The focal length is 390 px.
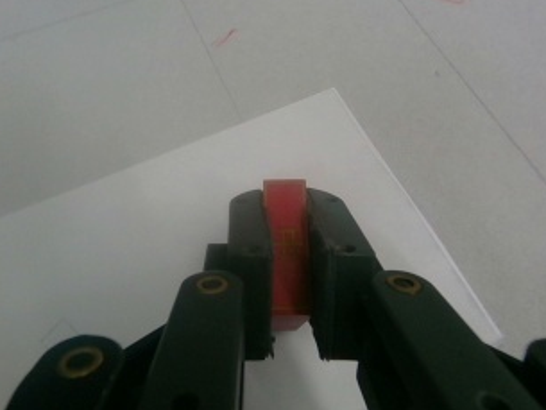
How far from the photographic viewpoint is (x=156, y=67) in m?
0.162

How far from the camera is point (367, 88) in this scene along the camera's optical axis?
0.161 metres

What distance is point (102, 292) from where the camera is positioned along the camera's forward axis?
12.5 cm

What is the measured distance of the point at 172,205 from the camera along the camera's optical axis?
0.454 feet

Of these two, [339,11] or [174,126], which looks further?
[339,11]

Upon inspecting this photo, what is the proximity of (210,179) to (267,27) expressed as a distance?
7.9cm

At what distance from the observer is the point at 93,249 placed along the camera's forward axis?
0.131 m

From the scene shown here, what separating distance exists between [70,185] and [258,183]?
0.070 meters

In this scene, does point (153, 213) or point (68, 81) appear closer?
point (153, 213)

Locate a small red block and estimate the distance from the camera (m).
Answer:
[285,247], 0.095 m

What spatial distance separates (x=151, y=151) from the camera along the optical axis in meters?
0.147

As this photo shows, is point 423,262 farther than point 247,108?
No

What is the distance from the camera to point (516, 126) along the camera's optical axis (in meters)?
0.156

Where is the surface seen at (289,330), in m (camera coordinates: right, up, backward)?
(0.005, -0.038, -0.120)

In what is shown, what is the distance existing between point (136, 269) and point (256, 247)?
0.216 feet

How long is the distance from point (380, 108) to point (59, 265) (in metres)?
0.133

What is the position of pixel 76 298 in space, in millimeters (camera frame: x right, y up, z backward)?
(-65, -31, -124)

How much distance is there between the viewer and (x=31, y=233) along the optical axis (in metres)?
0.132
